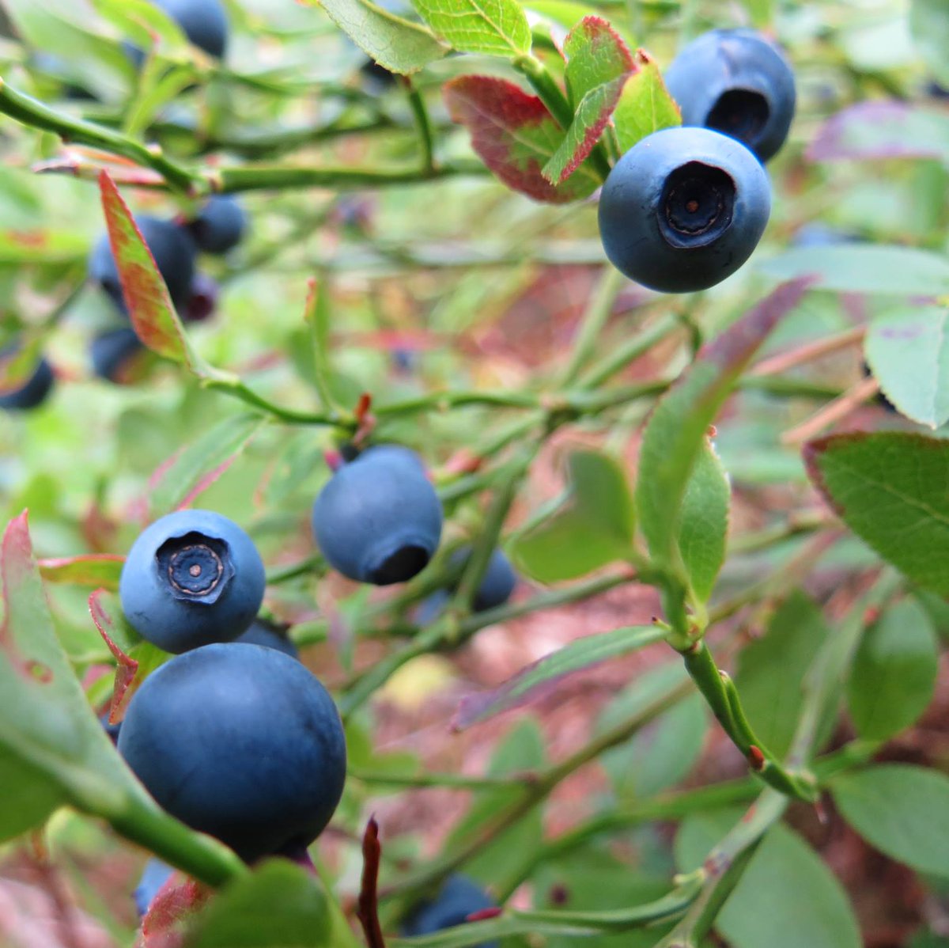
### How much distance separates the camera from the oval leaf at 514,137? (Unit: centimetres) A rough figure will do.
6 cm, roughly.

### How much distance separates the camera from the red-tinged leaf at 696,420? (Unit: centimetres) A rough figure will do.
5 cm, roughly.

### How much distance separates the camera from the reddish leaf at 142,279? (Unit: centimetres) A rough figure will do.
7 cm, roughly.

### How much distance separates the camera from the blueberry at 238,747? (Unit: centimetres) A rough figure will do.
6 cm, roughly.

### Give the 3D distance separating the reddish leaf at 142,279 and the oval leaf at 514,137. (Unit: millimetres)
~19 mm

